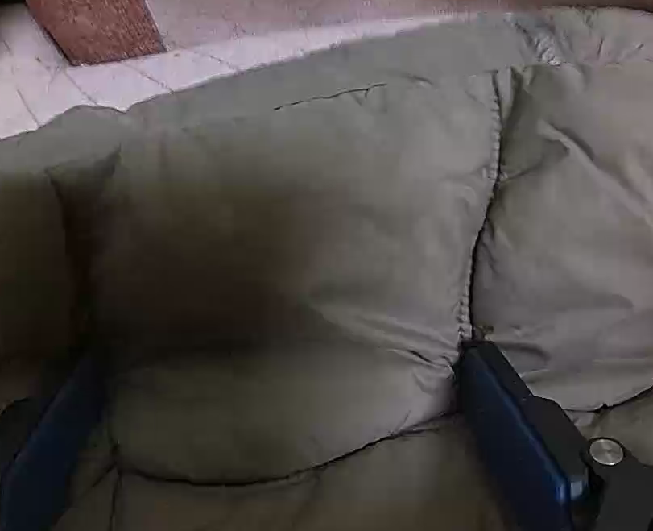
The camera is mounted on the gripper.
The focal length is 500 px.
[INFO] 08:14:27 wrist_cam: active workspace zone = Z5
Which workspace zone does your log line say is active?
Z5

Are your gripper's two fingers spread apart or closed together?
They are spread apart, with a wide gap between them.

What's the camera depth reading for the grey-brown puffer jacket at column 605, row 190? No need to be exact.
Roughly 4 inches from the viewpoint.

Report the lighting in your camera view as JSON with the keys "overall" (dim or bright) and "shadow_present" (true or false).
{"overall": "dim", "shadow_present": true}

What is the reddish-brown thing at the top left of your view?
A flat, reddish-brown surface with a straight edge

